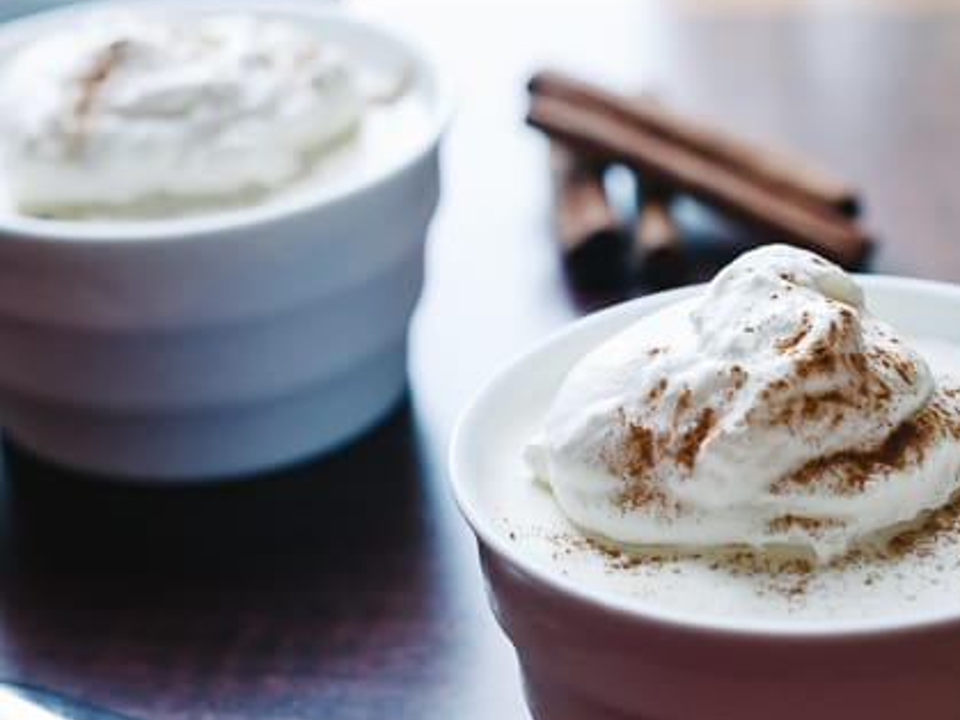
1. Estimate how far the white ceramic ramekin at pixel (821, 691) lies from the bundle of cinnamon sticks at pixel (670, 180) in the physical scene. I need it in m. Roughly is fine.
I get 0.25 m.
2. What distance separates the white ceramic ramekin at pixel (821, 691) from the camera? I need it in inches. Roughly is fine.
Close to 16 in.
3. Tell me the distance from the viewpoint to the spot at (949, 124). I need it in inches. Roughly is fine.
The depth is 27 in.
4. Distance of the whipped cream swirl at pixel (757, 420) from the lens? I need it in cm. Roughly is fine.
Approximately 43 cm.
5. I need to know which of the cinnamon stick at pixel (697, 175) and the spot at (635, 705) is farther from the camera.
My answer is the cinnamon stick at pixel (697, 175).
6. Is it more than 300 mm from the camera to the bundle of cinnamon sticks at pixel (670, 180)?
yes
